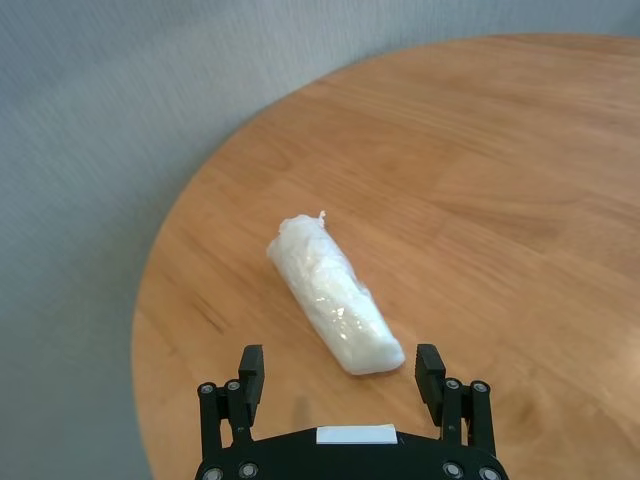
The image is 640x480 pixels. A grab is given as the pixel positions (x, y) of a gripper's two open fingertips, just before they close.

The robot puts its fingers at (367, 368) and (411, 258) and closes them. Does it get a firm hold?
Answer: No

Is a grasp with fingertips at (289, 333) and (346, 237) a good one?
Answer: Yes

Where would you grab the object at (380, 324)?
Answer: [[281, 310], [368, 272]]

